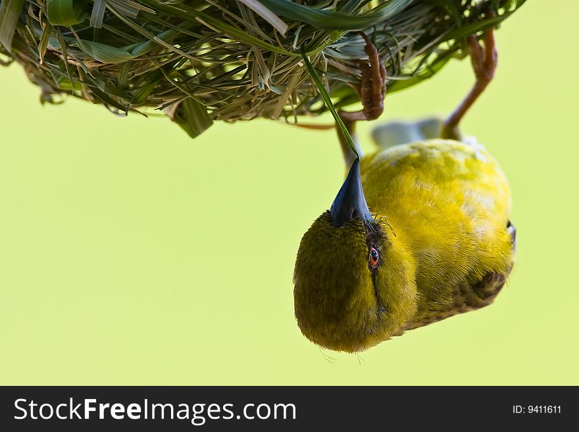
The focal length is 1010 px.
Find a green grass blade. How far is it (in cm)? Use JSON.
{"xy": [327, 101], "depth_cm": 21.1}
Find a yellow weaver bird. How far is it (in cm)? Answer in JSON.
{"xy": [407, 226], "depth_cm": 26.2}
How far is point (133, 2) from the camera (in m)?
0.20
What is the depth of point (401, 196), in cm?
26.7
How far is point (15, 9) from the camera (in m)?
0.22
